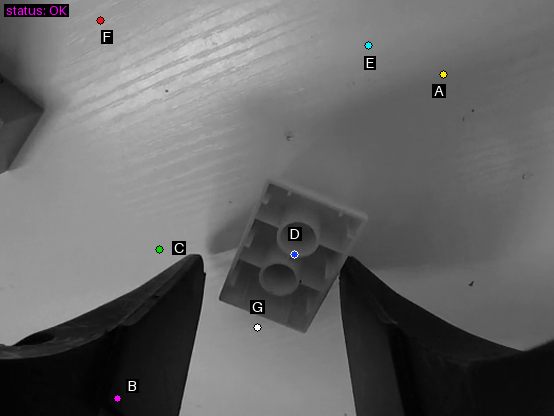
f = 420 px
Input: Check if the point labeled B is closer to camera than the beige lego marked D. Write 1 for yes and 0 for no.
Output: 1
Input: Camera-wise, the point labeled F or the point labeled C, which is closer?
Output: the point labeled F
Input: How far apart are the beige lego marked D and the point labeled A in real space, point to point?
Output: about 6.9 cm
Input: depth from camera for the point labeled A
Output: about 12.1 cm
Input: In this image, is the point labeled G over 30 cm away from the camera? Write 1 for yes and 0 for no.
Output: 0
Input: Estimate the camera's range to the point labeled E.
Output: about 12.1 cm
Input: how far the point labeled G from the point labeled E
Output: about 11.3 cm
